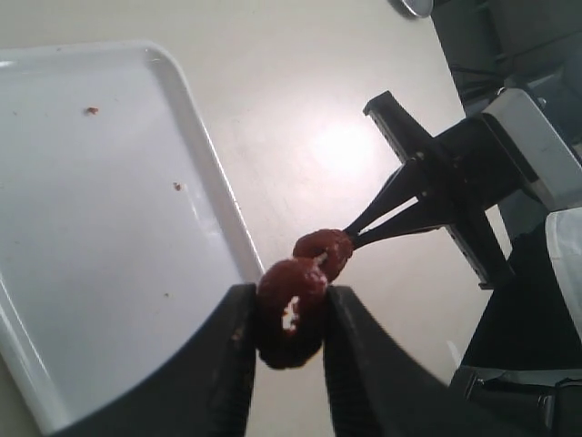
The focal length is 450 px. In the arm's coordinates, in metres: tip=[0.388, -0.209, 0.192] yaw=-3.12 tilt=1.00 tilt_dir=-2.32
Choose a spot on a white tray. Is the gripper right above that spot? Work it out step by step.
White tray: at (118, 259)
Going straight down, the gripper lands at: (295, 317)
Error right in the picture ≈ 0.052 m, after correcting for the viewing angle (in raw pixels, the point is left of the landing spot)
Error up in the picture ≈ 0.043 m
Picture right, in the arm's axes = (cos(yaw), sin(yaw)) = (cos(-3.12), sin(-3.12)) = (-1.000, -0.022)
Picture up, in the arm's axes = (-sin(yaw), cos(yaw)) = (0.022, -1.000)
Move = error right × picture right + error up × picture up = 0.052 × (-1.000, -0.022) + 0.043 × (0.022, -1.000) = (-0.051, -0.044) m
Goal = tip + move = (0.388, -0.209) + (-0.051, -0.044) = (0.337, -0.253) m
Length of the move = √((-0.051)² + (-0.044)²) = 0.067 m
Lined up (within 0.02 m)? 0.067 ≥ 0.02, so no
